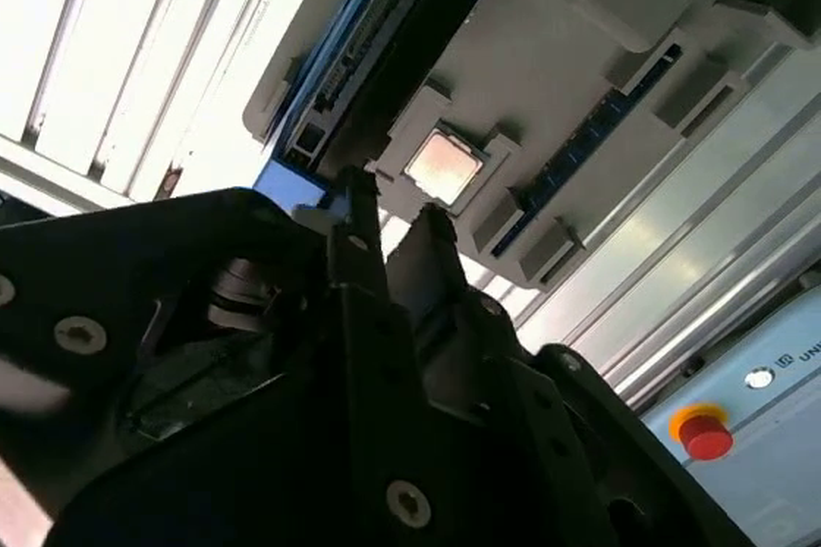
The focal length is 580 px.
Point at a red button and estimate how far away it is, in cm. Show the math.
Location: (705, 439)
Edges: (695, 417), (717, 458)
Span in the image = sqrt((717 - 695)^2 + (458 - 417)^2) = 47 px
Real span: about 3.0 cm
Distance = focal length * real span / span in the image = 580 * 3.0 / 47 = 37.0 cm
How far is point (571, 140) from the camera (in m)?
0.311
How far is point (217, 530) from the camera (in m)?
0.060
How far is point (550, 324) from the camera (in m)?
0.392
